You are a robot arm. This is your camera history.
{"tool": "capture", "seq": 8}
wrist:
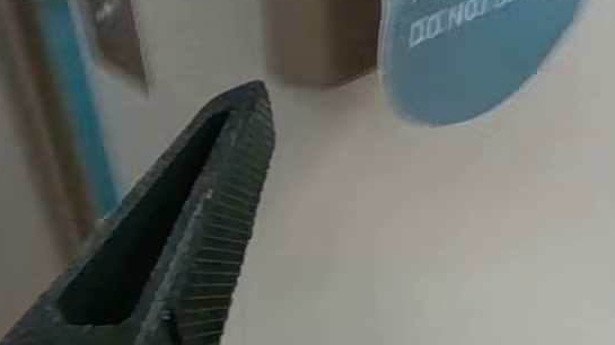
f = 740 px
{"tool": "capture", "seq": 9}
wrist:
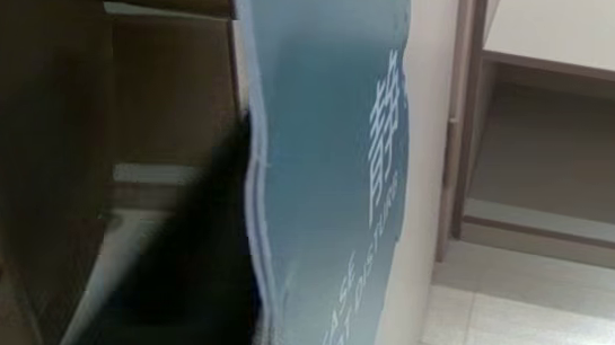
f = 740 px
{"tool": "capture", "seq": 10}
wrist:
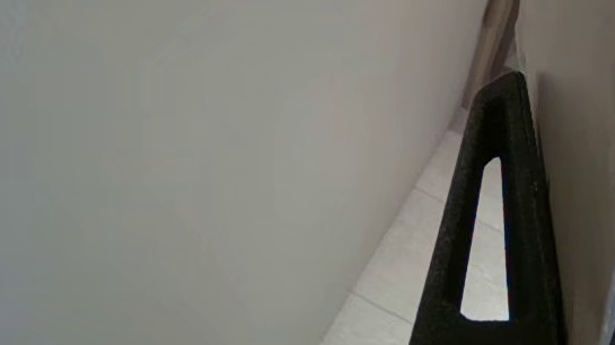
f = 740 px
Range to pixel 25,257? Approximately 32.3 centimetres.
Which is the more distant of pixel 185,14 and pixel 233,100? Pixel 233,100 lies farther out.
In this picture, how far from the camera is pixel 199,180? Pixel 199,180 sits about 43.2 centimetres away.
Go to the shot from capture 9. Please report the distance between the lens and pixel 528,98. Its depth is about 159.9 centimetres.
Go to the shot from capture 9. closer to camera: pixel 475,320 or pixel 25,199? That would be pixel 25,199.
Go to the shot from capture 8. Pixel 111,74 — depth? It's about 19.4 centimetres away.
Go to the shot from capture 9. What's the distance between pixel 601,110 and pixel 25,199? Just about 164.8 centimetres.
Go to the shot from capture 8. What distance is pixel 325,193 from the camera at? That's 25.8 centimetres.
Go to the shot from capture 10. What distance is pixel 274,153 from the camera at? Estimated at 51.2 centimetres.
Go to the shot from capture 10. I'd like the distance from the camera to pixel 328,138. The camera is 60.0 centimetres from pixel 328,138.
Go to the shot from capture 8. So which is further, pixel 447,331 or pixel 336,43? Pixel 447,331, I'd say.
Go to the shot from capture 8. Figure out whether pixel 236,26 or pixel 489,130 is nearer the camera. The closer one is pixel 236,26.
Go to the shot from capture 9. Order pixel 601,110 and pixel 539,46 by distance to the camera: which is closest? Pixel 539,46 is nearer the lens.
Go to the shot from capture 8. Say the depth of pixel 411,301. 34.3 centimetres from the camera.
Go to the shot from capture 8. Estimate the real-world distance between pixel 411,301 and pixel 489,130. Close to 8.8 centimetres.
